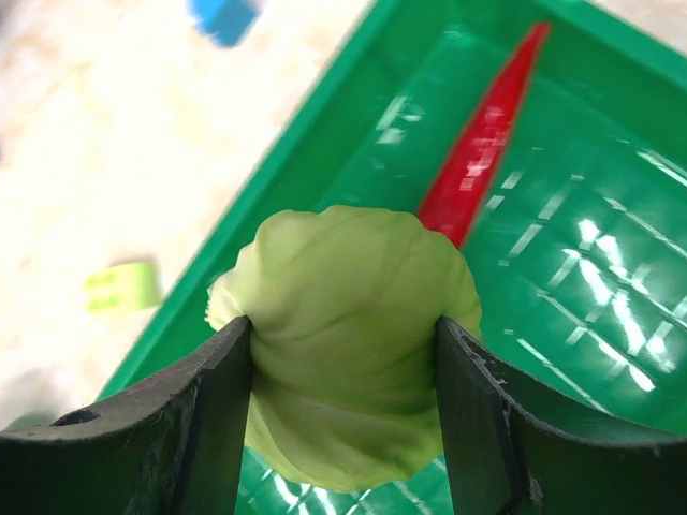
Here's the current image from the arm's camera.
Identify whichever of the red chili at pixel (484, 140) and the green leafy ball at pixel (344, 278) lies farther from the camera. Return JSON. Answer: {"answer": "red chili"}
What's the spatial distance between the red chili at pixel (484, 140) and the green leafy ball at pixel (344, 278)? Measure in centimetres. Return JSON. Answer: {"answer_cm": 13.5}
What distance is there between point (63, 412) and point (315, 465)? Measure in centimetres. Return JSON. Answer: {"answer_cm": 31.6}
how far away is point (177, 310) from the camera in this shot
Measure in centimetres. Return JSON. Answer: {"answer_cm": 25.1}
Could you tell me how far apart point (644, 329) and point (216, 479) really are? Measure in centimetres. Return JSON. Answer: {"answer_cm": 22.2}
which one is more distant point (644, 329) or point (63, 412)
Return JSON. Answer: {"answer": "point (63, 412)"}
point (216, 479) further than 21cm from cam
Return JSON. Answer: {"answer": false}
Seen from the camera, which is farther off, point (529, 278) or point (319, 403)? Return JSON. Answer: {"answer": "point (529, 278)"}
